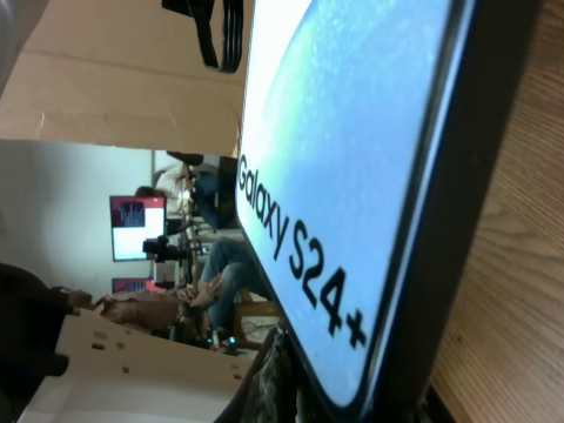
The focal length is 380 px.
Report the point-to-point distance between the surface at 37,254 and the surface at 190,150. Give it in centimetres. Taking depth into account, the surface at 37,254 and the surface at 190,150 are 338 centimeters apart.
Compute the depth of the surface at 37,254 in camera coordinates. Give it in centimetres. In camera coordinates, the surface at 37,254 has a depth of 349 centimeters.
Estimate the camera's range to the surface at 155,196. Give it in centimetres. The surface at 155,196 is at a depth of 303 centimeters.
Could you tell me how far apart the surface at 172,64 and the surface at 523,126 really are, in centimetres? The Euclidean distance from the surface at 172,64 to the surface at 523,126 measures 61 centimeters.
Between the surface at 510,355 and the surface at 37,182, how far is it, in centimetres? A straight line from the surface at 37,182 to the surface at 510,355 would be 388 centimeters long.
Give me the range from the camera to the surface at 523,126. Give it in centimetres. The surface at 523,126 lies at roughly 29 centimeters from the camera.
